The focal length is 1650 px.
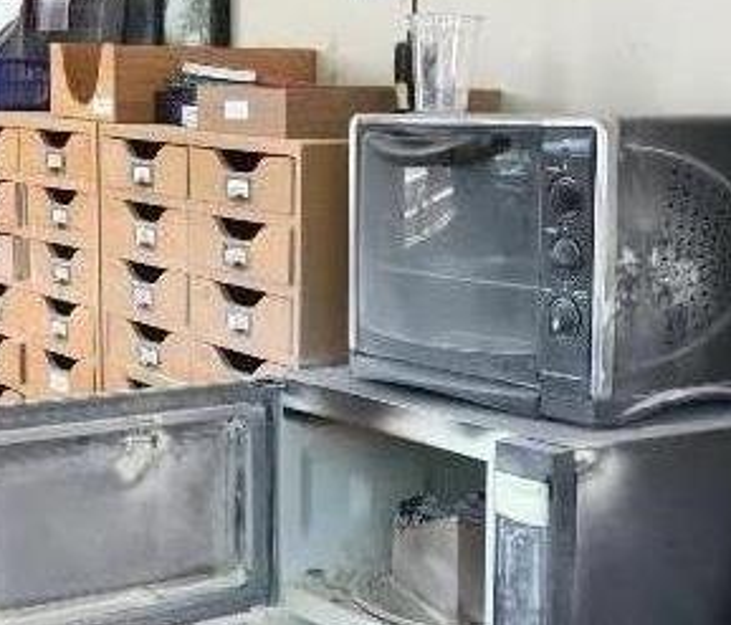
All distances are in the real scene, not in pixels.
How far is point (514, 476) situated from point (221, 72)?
41.0 inches

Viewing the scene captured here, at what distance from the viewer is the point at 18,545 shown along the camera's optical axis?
75.4 inches

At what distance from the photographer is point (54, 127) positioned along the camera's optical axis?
279 centimetres

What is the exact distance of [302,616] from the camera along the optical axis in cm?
212

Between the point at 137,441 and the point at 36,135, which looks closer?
the point at 137,441

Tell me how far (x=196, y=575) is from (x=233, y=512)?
0.31 feet

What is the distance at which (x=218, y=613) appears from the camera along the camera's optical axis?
2097 millimetres

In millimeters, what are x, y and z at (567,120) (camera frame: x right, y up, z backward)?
(211, 201, -1771)

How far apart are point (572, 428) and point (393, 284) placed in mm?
361

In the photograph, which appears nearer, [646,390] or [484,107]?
[646,390]

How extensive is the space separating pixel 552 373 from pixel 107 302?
108 cm

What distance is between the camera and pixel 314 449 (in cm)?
222

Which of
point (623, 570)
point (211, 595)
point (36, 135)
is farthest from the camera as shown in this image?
point (36, 135)

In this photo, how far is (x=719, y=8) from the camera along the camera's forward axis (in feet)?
6.91

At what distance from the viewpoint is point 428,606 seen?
2080mm

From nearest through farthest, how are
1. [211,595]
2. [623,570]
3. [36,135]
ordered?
[623,570] → [211,595] → [36,135]

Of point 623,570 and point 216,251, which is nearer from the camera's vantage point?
point 623,570

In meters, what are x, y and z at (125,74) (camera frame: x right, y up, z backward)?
(-0.39, 0.38, -2.64)

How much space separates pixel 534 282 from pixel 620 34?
0.54 metres

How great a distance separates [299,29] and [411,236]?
2.96 ft

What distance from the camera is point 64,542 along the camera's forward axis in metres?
1.96

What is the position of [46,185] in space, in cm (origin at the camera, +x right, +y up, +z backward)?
(-55, 22, -283)

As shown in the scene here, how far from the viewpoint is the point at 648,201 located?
5.87ft
